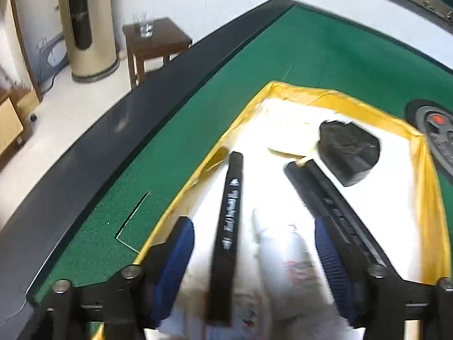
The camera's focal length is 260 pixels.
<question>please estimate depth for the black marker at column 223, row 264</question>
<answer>121 mm</answer>
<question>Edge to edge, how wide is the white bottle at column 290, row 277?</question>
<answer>31 mm</answer>
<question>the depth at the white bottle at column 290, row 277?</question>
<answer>130 mm</answer>
